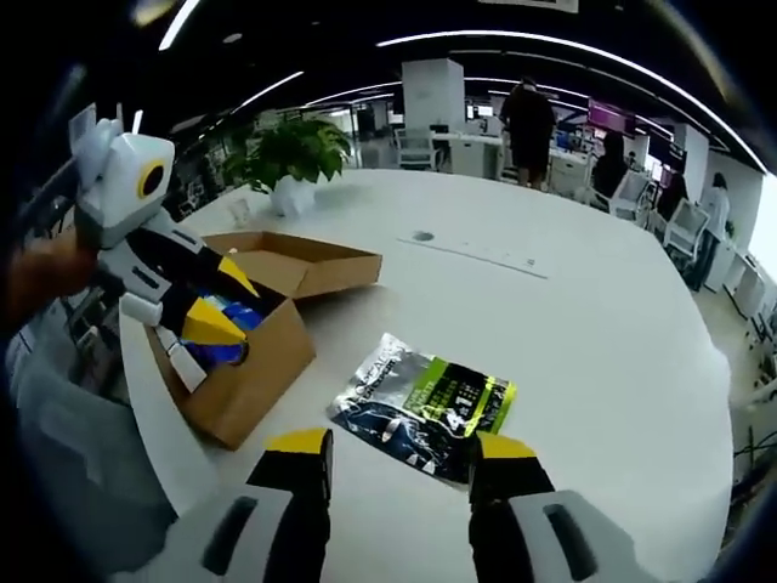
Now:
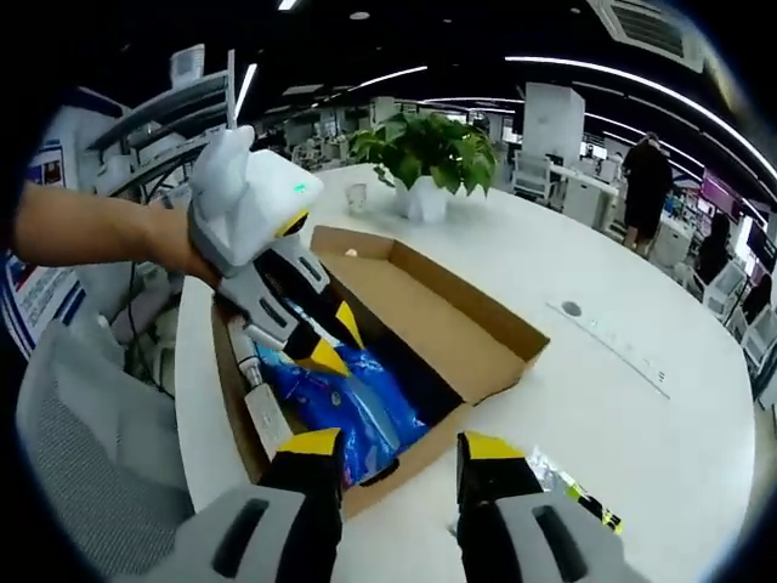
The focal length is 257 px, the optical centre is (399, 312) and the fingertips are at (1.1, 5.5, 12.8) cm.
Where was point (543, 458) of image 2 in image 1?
[396, 343]
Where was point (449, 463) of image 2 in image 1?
[316, 367]
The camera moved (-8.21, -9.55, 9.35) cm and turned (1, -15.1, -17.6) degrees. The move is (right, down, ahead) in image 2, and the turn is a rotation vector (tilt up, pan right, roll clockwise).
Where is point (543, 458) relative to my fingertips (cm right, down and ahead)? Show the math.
Same point in image 1: (396, 343)
Lens distortion: too large to triangulate
Estimated depth ~ 19.9 cm
Right of the camera ~ 14.5 cm
Down from the camera ~ 14.7 cm
From the fingertips = (right, down, depth) - fingertips = (14.5, 14.7, 19.9) - (1.1, 5.5, 12.8) = (13.4, 9.2, 7.1) cm
Between the fingers? no
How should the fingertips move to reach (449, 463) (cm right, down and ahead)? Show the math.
Same point in image 1: (316, 367)
Lens distortion: too large to triangulate
Estimated depth ~ 20.9 cm
Right of the camera ~ 4.7 cm
Down from the camera ~ 14.2 cm
From the fingertips = (right, down, depth) - fingertips = (4.7, 14.2, 20.9) - (1.1, 5.5, 12.8) = (3.6, 8.7, 8.1) cm
Between the fingers? no
